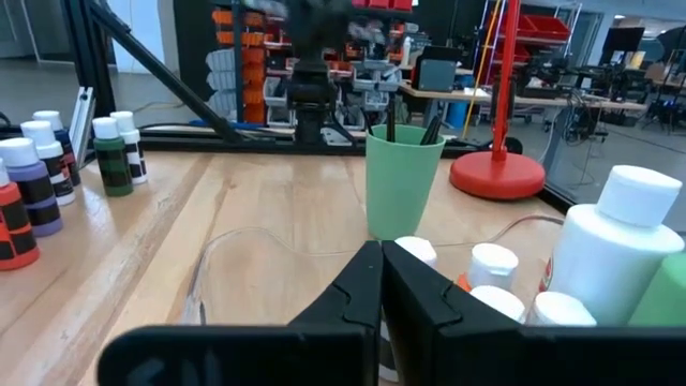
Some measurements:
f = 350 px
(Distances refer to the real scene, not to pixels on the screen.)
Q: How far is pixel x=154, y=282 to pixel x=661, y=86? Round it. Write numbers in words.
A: five hundred ninety-eight centimetres
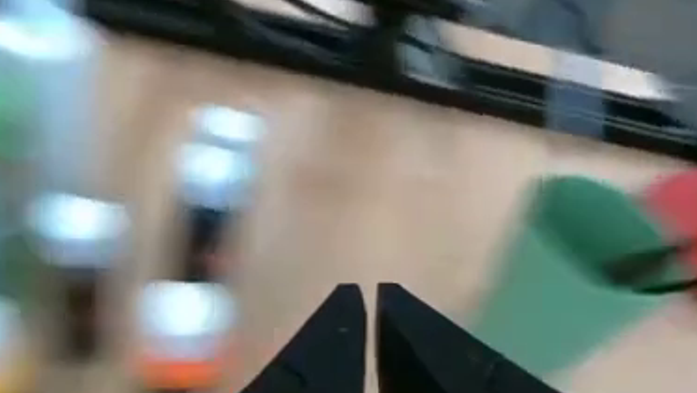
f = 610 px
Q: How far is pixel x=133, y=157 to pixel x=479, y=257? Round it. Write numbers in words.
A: twenty-six centimetres
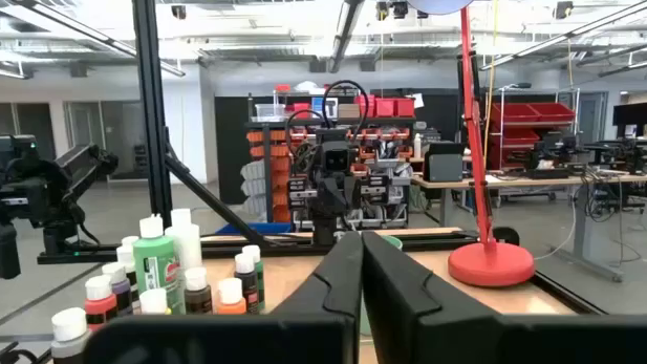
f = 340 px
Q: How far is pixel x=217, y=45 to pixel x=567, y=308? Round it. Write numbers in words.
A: four hundred eighty-eight centimetres
